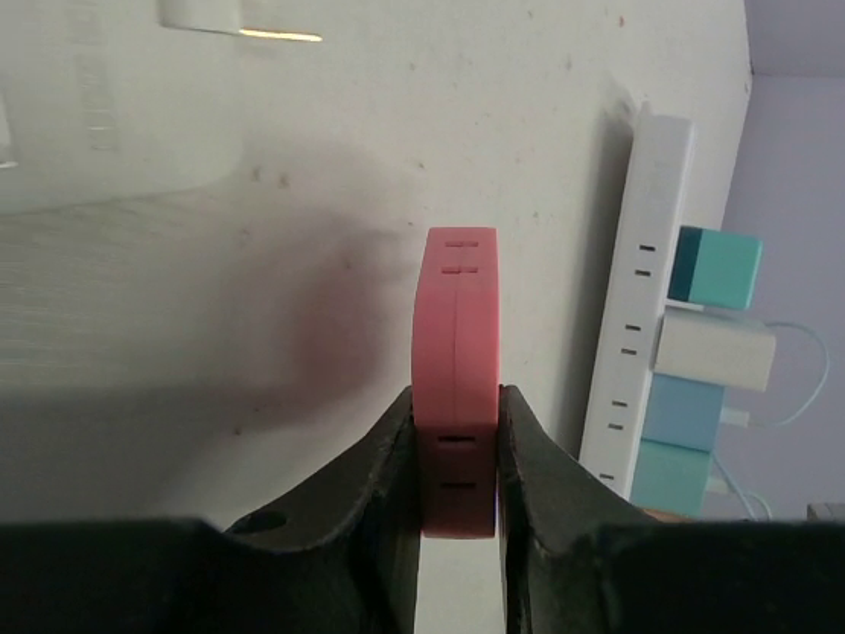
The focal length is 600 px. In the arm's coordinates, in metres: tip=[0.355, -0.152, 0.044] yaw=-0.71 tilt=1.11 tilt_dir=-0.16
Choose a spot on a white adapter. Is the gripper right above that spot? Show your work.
White adapter: at (119, 99)
Where the gripper would land: (350, 358)
Error right in the picture ~ -0.057 m
Error up in the picture ~ 0.071 m
Picture right, in the arm's axes = (cos(yaw), sin(yaw)) = (cos(-0.71), sin(-0.71)) = (0.758, -0.652)
Picture up, in the arm's axes = (-sin(yaw), cos(yaw)) = (0.652, 0.758)
Move = error right * picture right + error up * picture up = -0.057 * (0.758, -0.652) + 0.071 * (0.652, 0.758) = (0.003, 0.091) m
Goal = tip + move = (0.355, -0.152) + (0.003, 0.091) = (0.358, -0.061) m
Distance to move = sqrt(0.003**2 + 0.091**2) = 0.091 m
Lined up (within 0.02 m)? 0.091 >= 0.02, so no
